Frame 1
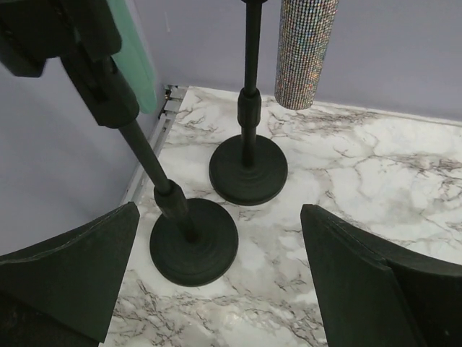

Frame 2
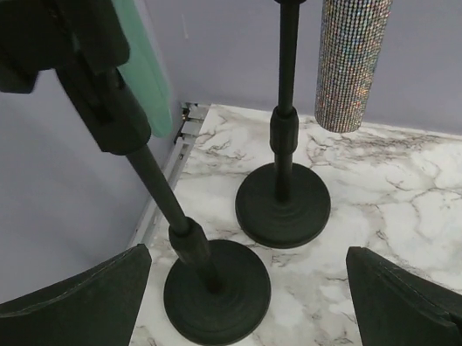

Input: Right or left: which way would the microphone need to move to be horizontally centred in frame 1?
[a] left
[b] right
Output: a
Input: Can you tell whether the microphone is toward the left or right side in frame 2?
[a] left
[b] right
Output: b
